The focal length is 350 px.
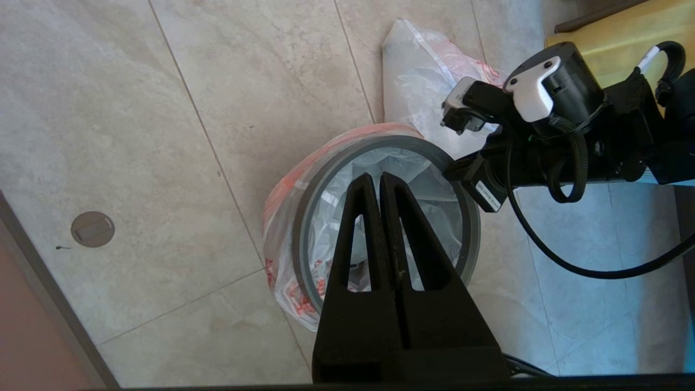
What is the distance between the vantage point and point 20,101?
54.2 centimetres

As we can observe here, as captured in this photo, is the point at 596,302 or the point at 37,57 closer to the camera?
the point at 37,57

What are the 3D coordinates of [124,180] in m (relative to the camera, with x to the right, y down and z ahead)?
(-0.377, -0.032, 0.594)

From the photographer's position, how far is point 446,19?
72.6 centimetres

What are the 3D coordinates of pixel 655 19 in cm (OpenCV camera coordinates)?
(51.9, -30.4, 59.8)

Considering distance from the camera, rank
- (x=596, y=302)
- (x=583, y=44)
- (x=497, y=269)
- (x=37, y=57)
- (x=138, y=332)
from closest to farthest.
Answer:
1. (x=37, y=57)
2. (x=138, y=332)
3. (x=583, y=44)
4. (x=497, y=269)
5. (x=596, y=302)

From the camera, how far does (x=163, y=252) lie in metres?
0.620

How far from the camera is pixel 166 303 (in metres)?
0.629

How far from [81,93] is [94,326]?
0.387m

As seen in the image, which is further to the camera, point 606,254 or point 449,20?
point 606,254

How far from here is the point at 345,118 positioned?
0.694m

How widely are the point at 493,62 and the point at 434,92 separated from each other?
216 millimetres

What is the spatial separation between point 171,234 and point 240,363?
28.0 centimetres

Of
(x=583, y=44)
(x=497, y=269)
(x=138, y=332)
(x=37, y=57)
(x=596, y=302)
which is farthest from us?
(x=596, y=302)

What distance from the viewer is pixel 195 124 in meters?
0.621

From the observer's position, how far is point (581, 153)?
27.3cm

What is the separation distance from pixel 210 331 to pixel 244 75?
1.553 ft

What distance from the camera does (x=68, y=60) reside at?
55.6cm

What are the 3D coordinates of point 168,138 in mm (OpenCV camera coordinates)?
(-311, -105, 610)

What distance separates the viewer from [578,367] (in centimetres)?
102.1

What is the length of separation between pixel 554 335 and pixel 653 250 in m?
0.446

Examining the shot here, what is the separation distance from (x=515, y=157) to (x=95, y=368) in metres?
0.692

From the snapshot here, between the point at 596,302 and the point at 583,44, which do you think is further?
the point at 596,302
